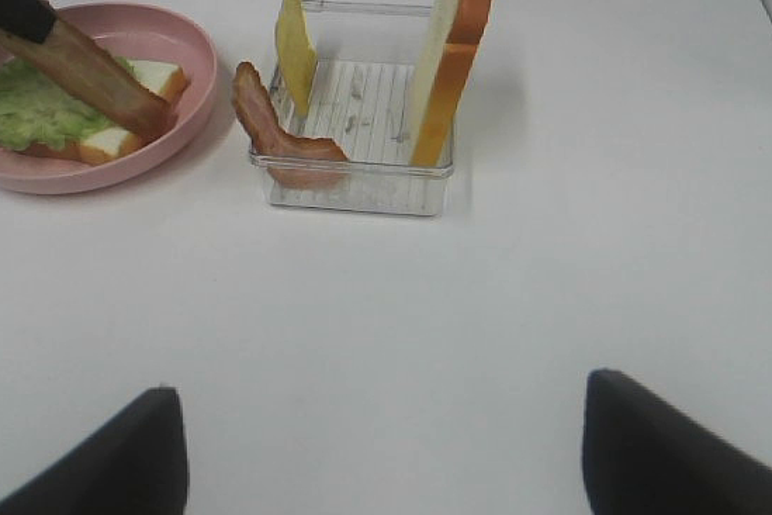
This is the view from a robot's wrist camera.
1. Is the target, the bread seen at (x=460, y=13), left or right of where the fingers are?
Right
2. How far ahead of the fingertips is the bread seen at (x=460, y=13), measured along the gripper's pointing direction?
Around 33.2 cm
